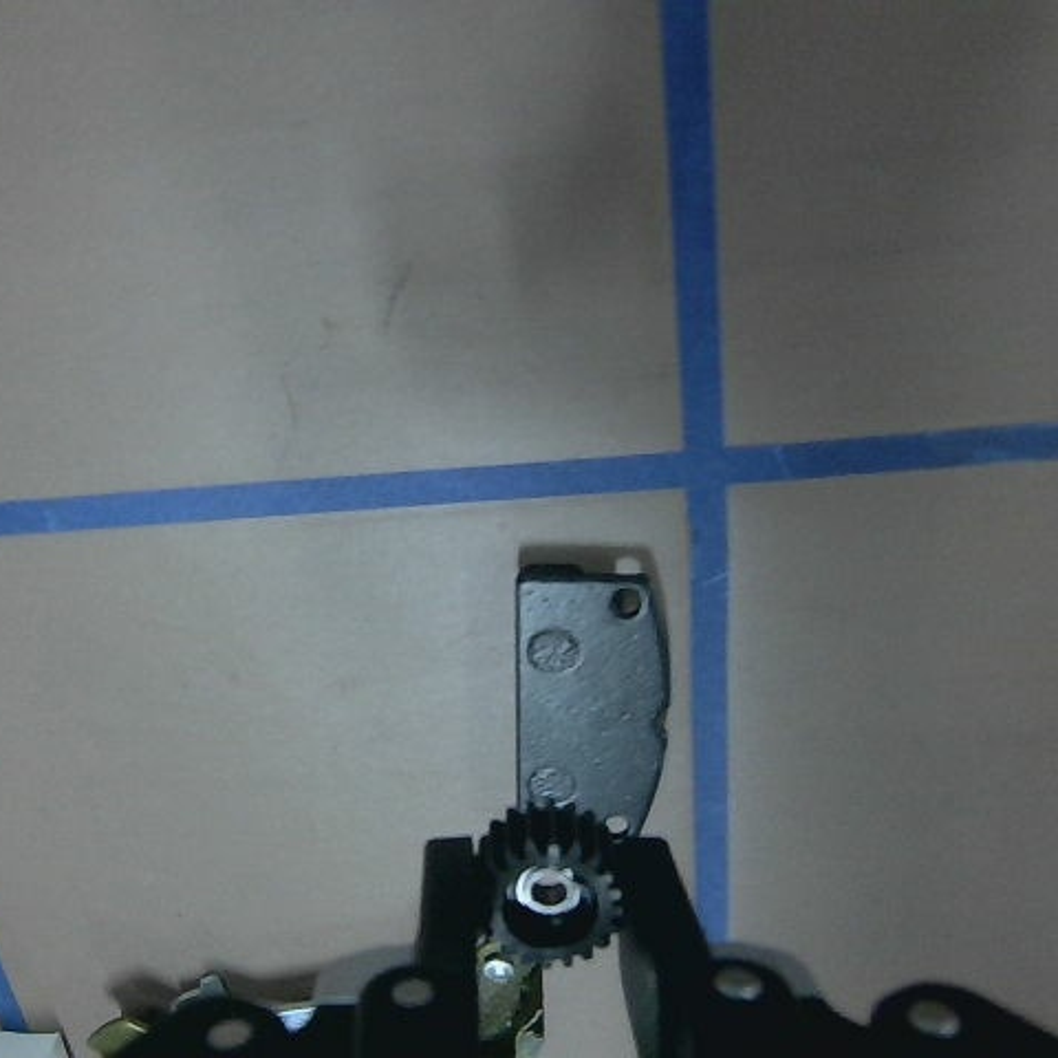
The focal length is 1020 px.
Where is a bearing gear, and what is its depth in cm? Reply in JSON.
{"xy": [556, 902], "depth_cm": 13.8}
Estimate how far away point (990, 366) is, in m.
0.242
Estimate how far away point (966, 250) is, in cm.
23.1
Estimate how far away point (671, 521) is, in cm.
26.3
